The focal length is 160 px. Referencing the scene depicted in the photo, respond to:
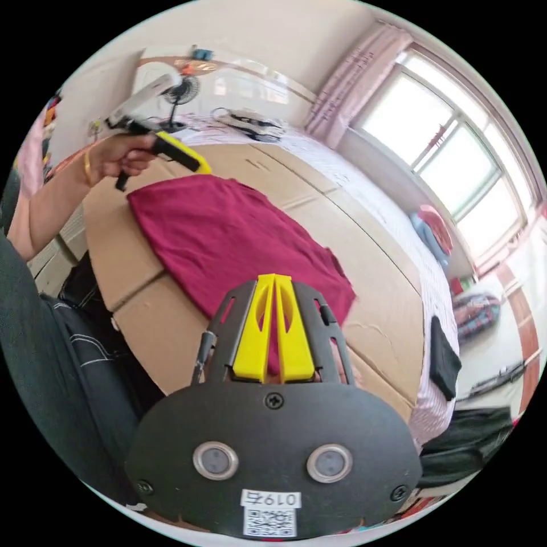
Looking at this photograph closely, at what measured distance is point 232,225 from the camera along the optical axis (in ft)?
1.348

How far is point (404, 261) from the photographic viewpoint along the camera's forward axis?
906mm

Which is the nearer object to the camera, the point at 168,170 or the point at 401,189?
the point at 168,170

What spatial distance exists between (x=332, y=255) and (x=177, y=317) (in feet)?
1.539

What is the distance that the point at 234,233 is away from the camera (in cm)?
40.2

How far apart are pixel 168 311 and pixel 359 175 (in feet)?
9.231

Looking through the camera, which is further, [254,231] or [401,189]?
[401,189]

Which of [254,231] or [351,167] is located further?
[351,167]

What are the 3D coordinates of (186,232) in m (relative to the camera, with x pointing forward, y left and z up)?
(0.343, 0.211, 0.106)

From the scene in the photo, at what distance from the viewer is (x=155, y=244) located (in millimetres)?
311

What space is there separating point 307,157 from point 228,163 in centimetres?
110.5

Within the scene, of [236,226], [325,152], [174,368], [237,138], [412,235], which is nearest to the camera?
[174,368]

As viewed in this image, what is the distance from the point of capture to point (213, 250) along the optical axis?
0.360 metres

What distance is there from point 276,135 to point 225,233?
4.858ft

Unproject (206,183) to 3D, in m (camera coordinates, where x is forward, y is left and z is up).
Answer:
(0.460, 0.226, 0.312)

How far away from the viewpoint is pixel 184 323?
278mm

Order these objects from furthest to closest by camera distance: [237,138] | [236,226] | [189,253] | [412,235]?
[412,235]
[237,138]
[236,226]
[189,253]

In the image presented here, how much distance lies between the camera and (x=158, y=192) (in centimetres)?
35.2

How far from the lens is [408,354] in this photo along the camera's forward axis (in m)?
0.464

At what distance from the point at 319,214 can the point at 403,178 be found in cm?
290.9

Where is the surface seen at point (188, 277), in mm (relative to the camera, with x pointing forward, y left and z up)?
(309, 180, -2)

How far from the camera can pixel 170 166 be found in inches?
19.66

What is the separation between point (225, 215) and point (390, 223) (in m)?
1.585
